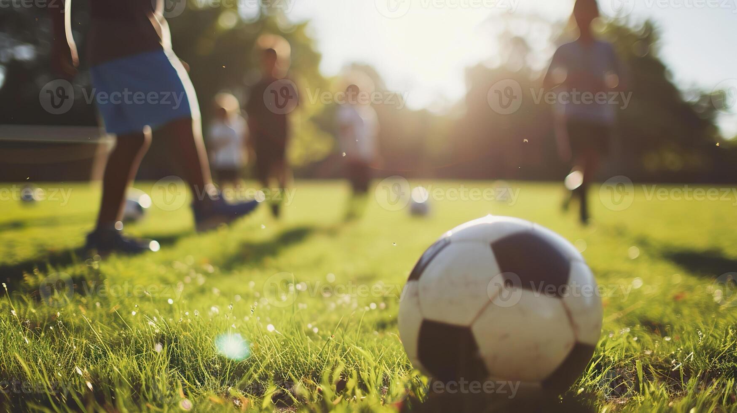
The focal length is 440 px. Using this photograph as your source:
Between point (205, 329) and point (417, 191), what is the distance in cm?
676

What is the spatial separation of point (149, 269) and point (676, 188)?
71.9 ft

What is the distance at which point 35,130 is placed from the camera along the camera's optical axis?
21156 mm

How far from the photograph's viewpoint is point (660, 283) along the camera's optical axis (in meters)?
3.29

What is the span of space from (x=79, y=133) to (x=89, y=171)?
5047mm

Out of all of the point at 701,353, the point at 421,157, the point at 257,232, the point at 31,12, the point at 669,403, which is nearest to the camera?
the point at 669,403

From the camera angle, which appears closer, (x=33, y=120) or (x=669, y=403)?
(x=669, y=403)

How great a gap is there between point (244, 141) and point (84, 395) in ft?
28.5

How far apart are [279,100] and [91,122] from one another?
894 inches

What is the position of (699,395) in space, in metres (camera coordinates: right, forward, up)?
(1.13, 1.51, -0.64)

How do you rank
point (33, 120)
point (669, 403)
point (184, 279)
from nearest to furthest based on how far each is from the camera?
point (669, 403), point (184, 279), point (33, 120)

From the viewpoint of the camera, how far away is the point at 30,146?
21.2 meters

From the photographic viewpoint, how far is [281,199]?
6570mm

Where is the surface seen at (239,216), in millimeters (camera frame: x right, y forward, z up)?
(-1139, 3916, -87)

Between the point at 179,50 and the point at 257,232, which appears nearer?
the point at 257,232

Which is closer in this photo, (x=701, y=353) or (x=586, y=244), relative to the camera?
(x=701, y=353)

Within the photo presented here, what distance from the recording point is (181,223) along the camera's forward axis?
6.12 metres

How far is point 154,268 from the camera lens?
10.2 ft

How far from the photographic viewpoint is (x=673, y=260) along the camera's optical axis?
4.22 m

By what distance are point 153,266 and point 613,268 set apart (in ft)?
12.1

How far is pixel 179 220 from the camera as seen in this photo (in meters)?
6.46

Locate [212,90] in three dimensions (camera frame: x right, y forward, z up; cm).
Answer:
(-943, 2681, 699)

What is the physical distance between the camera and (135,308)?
2.16 meters
